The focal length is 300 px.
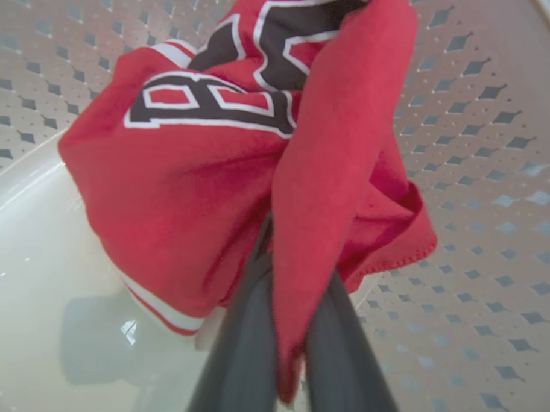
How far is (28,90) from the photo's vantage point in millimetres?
123

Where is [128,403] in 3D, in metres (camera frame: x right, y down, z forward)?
(-0.082, 0.111, 0.172)

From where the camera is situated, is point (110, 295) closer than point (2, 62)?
No

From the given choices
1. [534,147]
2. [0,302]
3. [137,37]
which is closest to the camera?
[534,147]

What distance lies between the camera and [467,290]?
13.8 cm

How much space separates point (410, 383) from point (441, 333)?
0.028 meters

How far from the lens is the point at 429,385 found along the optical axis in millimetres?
124

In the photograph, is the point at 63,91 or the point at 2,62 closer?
the point at 2,62

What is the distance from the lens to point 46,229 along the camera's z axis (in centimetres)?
16.7

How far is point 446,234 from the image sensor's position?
6.21 inches

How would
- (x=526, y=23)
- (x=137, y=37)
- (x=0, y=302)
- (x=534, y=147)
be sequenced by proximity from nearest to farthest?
(x=526, y=23)
(x=534, y=147)
(x=137, y=37)
(x=0, y=302)

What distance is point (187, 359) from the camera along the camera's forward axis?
18.1 cm

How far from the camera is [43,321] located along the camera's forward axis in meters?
0.166

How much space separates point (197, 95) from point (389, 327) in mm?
151

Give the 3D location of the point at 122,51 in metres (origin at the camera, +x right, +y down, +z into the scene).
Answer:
(-0.071, -0.072, 0.136)

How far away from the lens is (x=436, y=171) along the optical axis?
15.3 cm

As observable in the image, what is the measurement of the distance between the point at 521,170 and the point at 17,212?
9.77 inches

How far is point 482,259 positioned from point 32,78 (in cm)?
21.5

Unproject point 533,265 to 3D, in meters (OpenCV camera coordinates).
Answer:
(0.109, 0.025, 0.115)

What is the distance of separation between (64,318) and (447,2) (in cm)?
23.7

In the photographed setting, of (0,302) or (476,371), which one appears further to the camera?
(0,302)

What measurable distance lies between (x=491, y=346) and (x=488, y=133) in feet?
0.297

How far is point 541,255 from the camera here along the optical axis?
113 millimetres
